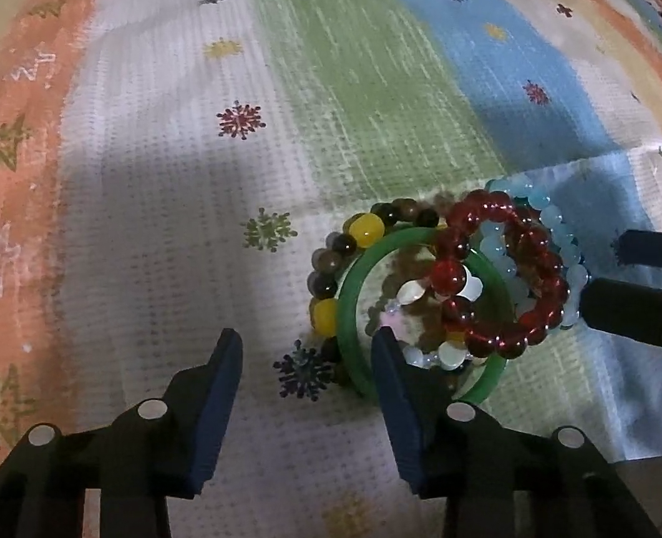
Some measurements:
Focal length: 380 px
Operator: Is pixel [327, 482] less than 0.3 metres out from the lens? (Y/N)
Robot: Y.
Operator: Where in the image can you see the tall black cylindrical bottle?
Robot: I'd need a view that shows the tall black cylindrical bottle, and this one doesn't.
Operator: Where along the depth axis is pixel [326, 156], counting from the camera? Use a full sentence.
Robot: Along the camera's viewing axis, pixel [326, 156] is 0.169 metres out.
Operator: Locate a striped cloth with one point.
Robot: [187, 97]
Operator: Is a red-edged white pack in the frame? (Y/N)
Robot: N.
